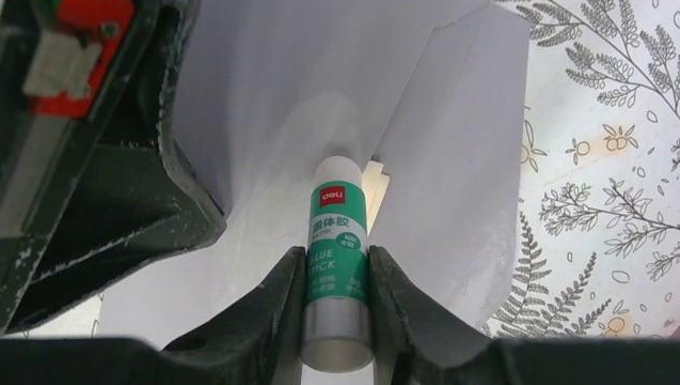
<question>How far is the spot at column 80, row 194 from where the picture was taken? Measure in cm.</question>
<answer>10.7 cm.</answer>
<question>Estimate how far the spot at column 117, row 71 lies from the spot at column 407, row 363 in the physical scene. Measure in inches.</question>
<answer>Best guess: 2.2 in.</answer>
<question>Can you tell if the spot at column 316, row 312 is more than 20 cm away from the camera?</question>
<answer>No</answer>
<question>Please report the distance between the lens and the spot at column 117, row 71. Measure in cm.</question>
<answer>Maybe 6.2 cm.</answer>
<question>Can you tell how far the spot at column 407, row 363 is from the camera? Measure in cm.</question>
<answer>6.2 cm.</answer>
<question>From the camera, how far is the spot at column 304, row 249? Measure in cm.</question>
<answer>13.8 cm, roughly.</answer>
